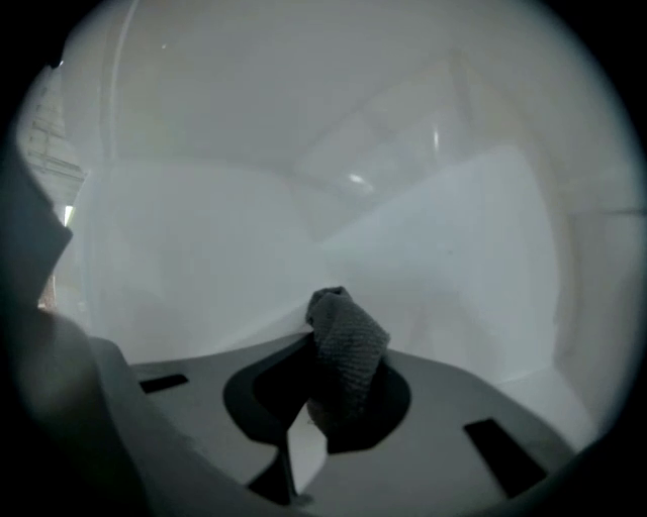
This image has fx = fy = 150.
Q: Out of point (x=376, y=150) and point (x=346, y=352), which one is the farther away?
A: point (x=376, y=150)
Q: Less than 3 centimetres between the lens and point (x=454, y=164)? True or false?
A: False
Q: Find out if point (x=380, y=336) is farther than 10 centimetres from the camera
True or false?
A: False
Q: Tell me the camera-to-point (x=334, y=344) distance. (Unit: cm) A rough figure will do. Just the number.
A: 8
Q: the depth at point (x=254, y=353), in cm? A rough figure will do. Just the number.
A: 7
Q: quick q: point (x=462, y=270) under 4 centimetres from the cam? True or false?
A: False
